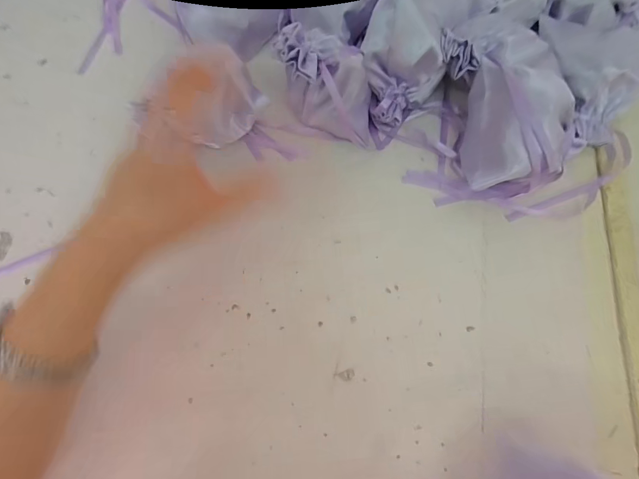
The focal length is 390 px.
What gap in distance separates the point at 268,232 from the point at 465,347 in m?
0.19

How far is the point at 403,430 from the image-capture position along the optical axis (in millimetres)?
296

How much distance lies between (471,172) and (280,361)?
231 millimetres

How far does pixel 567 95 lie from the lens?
0.32 metres

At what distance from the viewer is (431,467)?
287 mm

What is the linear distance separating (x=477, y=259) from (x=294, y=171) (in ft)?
0.61

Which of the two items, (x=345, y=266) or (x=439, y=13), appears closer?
(x=345, y=266)

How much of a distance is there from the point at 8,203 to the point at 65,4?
0.873 feet

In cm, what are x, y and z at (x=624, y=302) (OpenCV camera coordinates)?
(26.0, 5.3, 33.4)

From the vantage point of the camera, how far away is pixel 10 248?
1.143ft

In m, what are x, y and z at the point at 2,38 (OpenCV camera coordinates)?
(-0.359, -0.228, 0.445)

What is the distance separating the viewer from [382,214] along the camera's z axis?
0.36 metres

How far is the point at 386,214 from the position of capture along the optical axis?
36.4cm

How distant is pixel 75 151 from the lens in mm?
389

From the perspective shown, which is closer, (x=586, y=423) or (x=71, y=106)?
(x=586, y=423)

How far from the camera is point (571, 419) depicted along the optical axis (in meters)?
0.30

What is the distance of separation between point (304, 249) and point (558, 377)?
0.754 ft

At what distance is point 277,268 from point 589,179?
309mm

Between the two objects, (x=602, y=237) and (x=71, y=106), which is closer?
(x=602, y=237)

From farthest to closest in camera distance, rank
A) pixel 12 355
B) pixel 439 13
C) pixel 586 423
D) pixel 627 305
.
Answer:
pixel 439 13 > pixel 627 305 > pixel 586 423 > pixel 12 355

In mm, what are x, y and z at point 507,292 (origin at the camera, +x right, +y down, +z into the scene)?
(163, 46, 339)

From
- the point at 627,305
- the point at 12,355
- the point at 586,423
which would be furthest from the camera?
the point at 627,305

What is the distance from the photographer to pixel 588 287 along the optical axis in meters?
0.34
